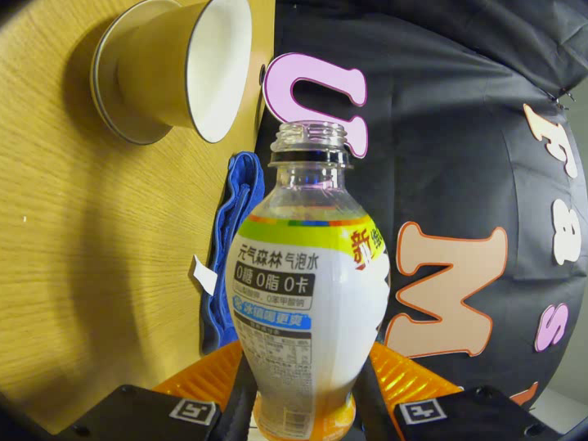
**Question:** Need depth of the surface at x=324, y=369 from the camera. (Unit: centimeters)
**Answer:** About 7.7 cm.

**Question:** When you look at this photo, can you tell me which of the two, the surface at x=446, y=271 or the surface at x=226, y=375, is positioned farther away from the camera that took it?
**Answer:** The surface at x=446, y=271.

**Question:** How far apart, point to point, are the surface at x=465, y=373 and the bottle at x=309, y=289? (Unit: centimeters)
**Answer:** About 75.0 cm.

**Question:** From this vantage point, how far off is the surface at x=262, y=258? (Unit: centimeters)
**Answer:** About 7.5 cm.

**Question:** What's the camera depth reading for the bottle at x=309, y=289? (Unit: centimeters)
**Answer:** About 7.0 cm.

